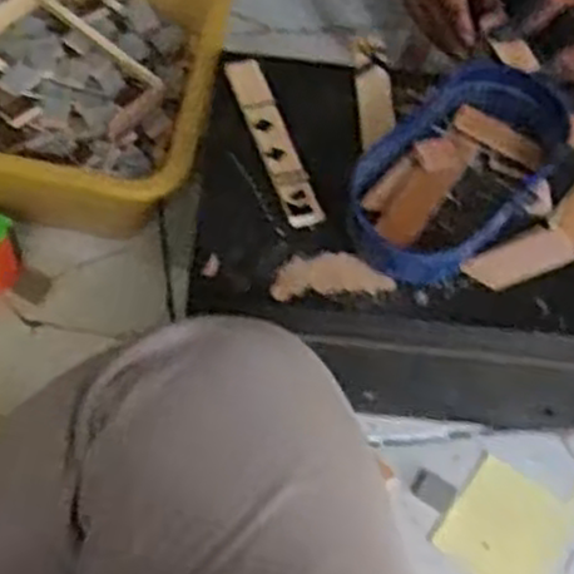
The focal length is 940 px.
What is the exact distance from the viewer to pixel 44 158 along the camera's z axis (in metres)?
0.671

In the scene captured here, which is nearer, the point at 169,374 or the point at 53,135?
the point at 169,374

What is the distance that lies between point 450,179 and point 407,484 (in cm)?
21.1

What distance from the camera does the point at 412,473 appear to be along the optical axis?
2.161 feet

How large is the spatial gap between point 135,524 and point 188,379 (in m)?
0.070

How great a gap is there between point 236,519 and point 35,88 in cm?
40.1

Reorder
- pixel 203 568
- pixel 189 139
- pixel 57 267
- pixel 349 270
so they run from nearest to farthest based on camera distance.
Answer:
pixel 203 568
pixel 349 270
pixel 189 139
pixel 57 267

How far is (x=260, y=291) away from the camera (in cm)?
56.2

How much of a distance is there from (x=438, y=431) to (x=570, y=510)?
0.101 meters

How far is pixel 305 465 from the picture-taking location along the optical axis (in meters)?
0.439

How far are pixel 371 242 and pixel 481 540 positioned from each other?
0.229 m

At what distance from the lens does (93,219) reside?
2.340ft

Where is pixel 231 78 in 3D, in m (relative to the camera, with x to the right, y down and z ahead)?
(-0.039, -0.143, 0.639)

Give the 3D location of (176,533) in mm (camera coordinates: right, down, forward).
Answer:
(-50, 111, 424)

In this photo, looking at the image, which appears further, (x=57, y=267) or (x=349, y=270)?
(x=57, y=267)

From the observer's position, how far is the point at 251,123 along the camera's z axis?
0.620m

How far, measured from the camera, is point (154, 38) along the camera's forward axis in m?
0.756

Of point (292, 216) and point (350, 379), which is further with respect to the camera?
point (350, 379)

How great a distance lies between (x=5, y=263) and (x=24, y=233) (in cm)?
4.6

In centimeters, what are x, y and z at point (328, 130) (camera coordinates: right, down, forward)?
(2.7, -10.4, 62.5)

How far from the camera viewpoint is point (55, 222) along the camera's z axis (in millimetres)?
709

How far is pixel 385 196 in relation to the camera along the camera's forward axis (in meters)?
0.584

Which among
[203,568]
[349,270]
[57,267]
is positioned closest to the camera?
[203,568]
